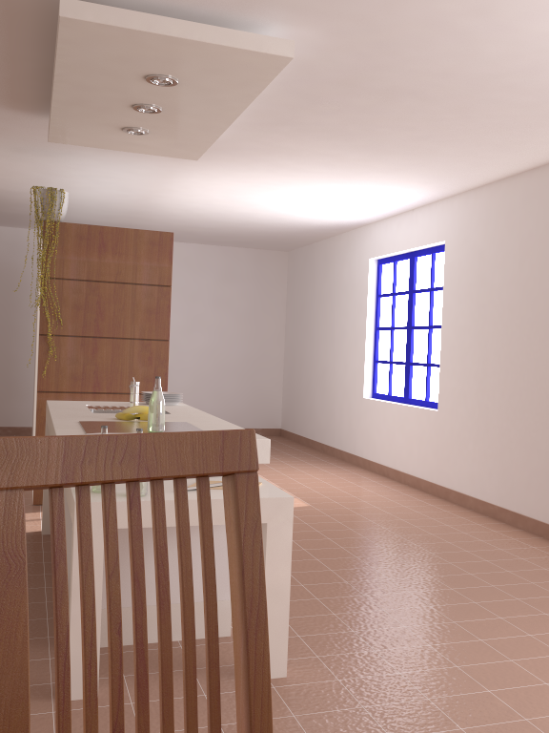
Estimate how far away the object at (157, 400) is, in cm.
352.0
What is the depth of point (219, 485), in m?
3.185
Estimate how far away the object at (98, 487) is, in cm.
295.6
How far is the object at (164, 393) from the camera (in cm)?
523.1
